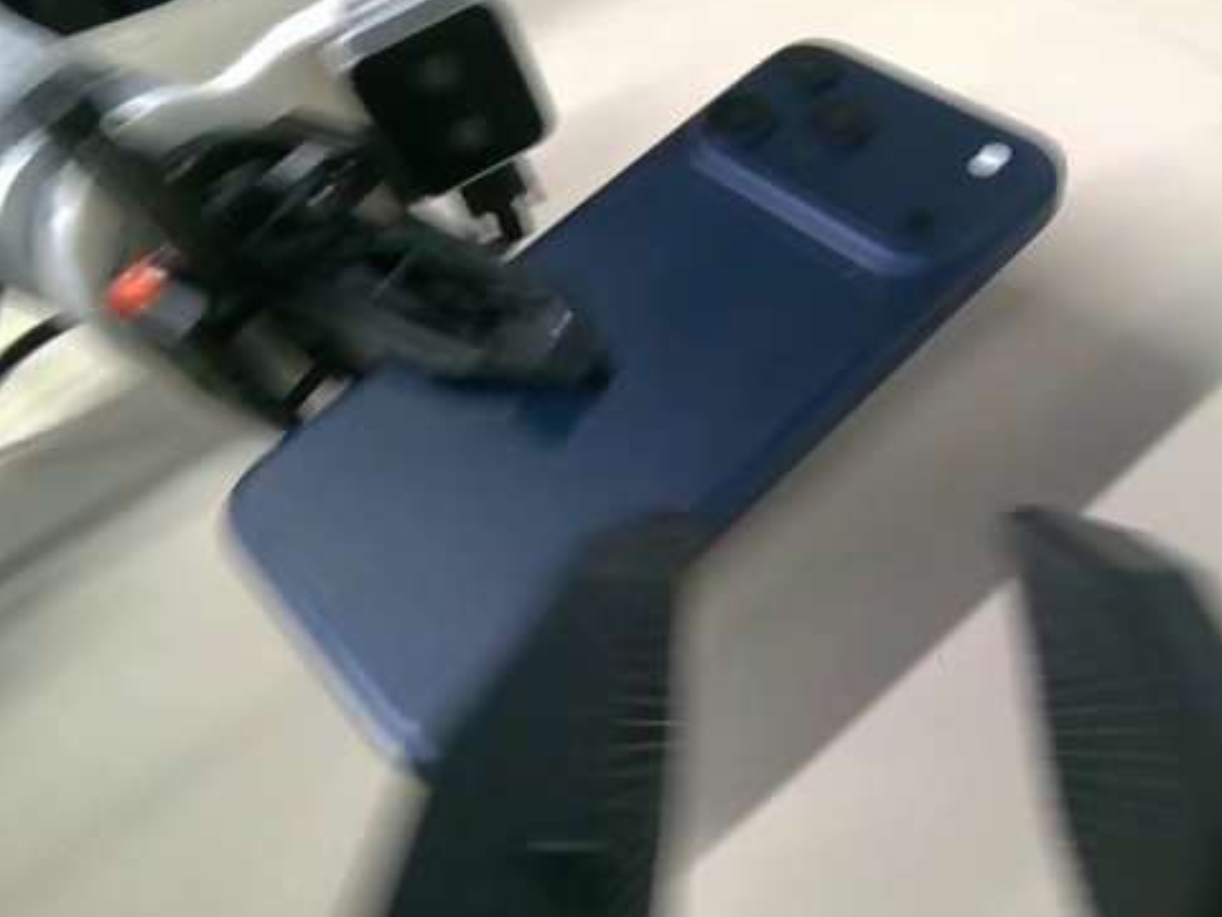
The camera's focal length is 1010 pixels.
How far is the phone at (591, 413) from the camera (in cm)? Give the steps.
Physical size: about 16.0 cm
Edges: (314, 641), (965, 107)
Apparent size = sqrt((965 - 314)^2 + (641 - 107)^2) = 842 px
Distance from the camera = focal length * physical size / apparent size = 1010 * 16.0 / 842 = 19.2 cm
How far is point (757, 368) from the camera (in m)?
0.18
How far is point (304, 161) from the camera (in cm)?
21.2
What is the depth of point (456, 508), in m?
0.17
